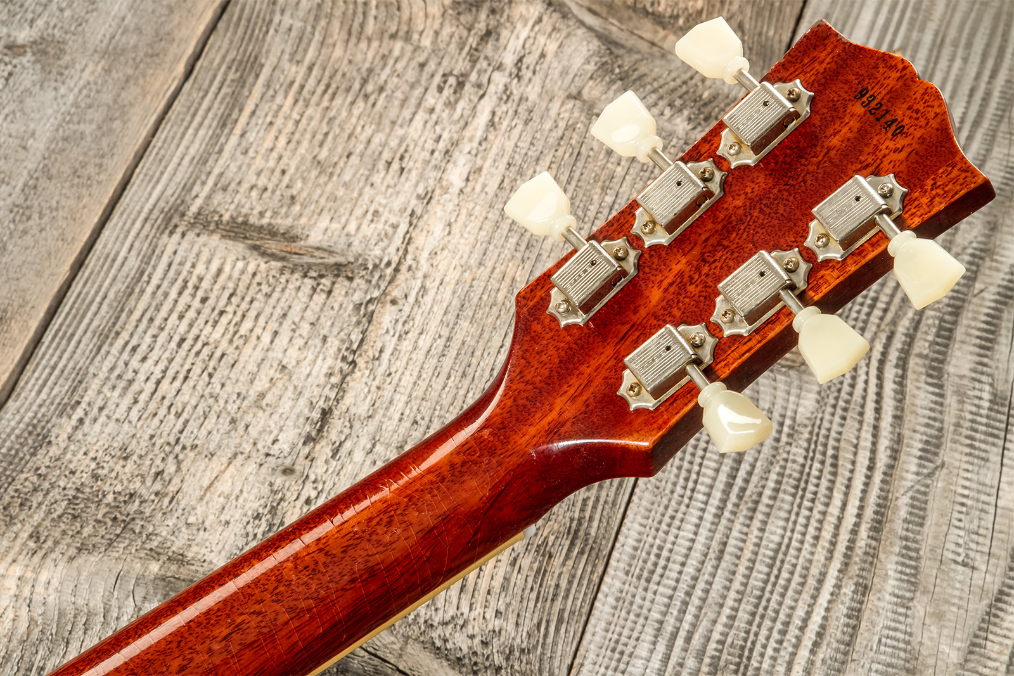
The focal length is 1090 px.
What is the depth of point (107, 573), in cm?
48.6
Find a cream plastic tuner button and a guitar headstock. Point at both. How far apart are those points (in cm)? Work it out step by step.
Cream plastic tuner button: pixel (827, 344), depth: about 35.8 cm
Guitar headstock: pixel (735, 250), depth: about 39.2 cm
Gap in the image plane: about 4.1 cm
Depth gap = 39.2 - 35.8 = 3.4 cm
Straight-line distance = sqrt(gap in the image plane^2 + depth gap^2) = sqrt(4.1^2 + 3.4^2) = 5.3 cm
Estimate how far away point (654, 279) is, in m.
0.40
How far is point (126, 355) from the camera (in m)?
0.52
